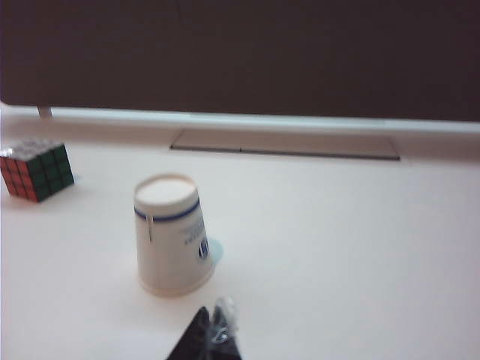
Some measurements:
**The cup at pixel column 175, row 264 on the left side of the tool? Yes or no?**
Yes.

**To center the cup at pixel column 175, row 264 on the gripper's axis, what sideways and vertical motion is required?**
Left: 53 mm, down: 134 mm.

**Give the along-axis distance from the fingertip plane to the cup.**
Roughly 148 mm.

